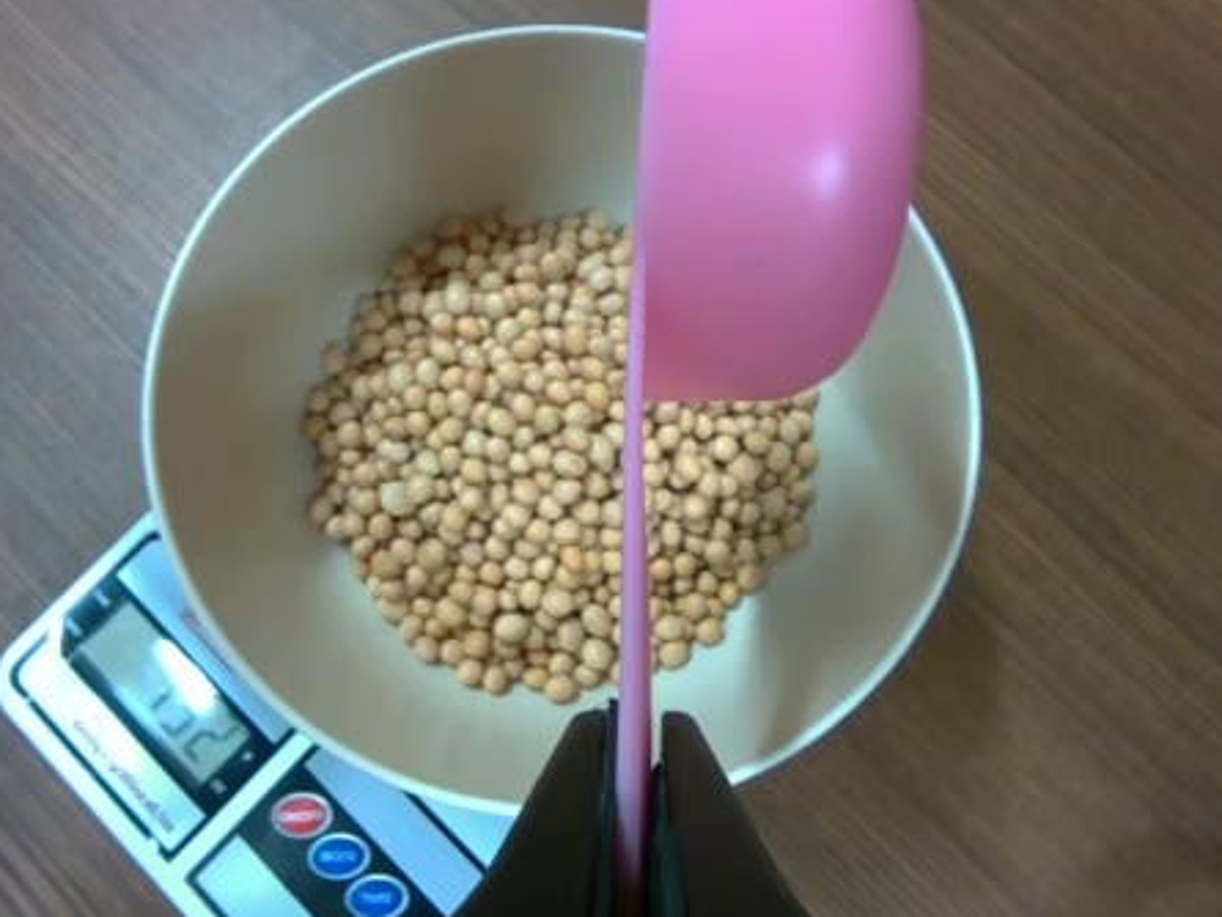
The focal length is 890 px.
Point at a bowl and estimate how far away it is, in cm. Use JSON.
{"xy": [490, 119], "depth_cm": 21.7}
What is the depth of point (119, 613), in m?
0.239
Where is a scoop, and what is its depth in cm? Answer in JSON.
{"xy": [784, 31], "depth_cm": 10.5}
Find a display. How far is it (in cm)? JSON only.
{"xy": [166, 693], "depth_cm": 23.5}
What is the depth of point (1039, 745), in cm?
26.7
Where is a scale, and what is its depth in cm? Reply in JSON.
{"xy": [281, 841], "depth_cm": 22.7}
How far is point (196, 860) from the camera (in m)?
0.227
